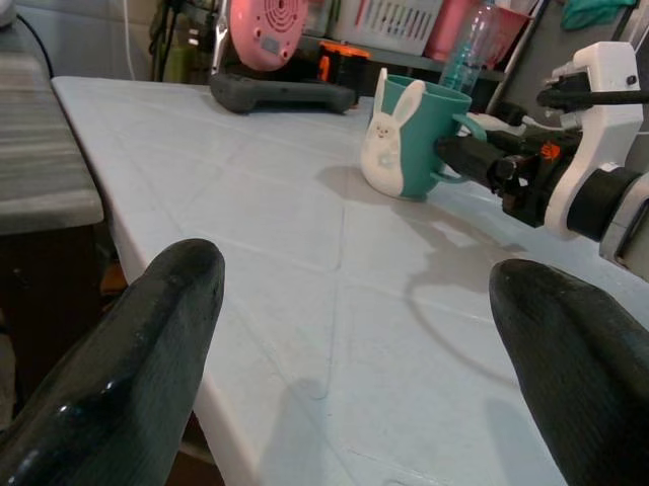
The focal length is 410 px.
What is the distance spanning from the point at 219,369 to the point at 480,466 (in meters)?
0.11

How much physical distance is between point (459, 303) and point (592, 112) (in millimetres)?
136

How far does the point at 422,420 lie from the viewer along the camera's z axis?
0.17 meters

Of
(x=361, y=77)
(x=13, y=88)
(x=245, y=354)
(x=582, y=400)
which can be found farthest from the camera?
(x=361, y=77)

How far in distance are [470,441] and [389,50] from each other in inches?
29.50

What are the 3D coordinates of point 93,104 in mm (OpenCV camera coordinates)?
(-248, -145, 426)

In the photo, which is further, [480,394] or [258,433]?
[480,394]

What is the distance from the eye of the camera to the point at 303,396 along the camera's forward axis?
0.552 feet

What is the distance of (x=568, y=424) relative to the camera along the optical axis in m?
0.07

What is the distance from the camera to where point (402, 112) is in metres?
0.33

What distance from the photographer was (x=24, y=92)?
39.7 cm

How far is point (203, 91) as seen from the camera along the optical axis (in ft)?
1.83

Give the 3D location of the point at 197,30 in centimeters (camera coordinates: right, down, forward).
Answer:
(-19.0, -30.4, 58.2)

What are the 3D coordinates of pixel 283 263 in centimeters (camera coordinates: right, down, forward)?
(-2.8, 1.3, 24.8)

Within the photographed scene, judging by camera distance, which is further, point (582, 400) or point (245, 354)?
point (245, 354)

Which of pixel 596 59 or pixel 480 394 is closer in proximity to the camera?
pixel 480 394

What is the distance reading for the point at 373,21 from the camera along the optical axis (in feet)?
2.34

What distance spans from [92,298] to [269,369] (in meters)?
0.20

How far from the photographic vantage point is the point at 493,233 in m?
0.35

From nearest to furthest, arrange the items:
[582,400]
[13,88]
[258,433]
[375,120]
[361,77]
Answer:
[582,400] → [258,433] → [375,120] → [13,88] → [361,77]

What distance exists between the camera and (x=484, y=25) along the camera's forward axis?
776mm

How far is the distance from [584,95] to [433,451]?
21.1 cm

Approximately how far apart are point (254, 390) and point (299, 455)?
3.3 cm
